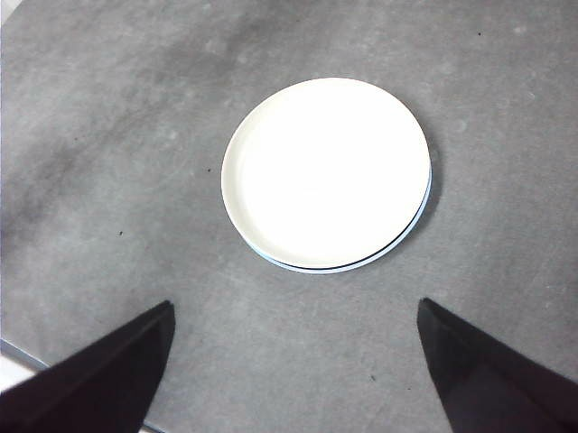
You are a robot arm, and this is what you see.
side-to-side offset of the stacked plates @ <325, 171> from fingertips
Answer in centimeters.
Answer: Right by 3.0 centimeters
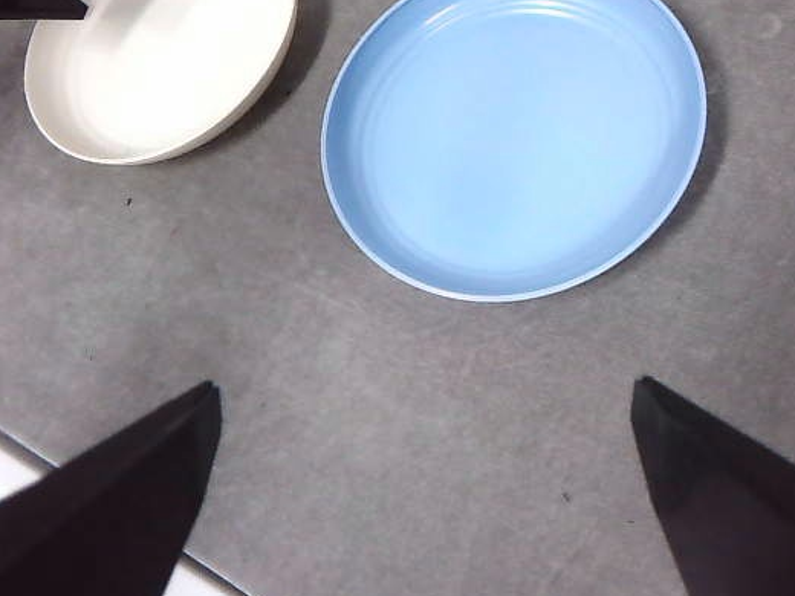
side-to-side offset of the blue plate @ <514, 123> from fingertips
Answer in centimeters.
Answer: Right by 4.8 centimeters
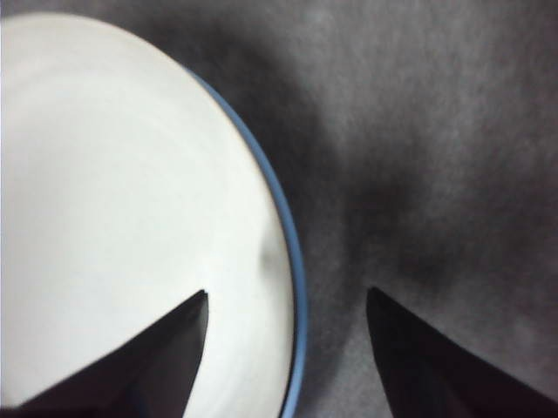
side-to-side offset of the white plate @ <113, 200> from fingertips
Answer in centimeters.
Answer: Left by 7.3 centimeters
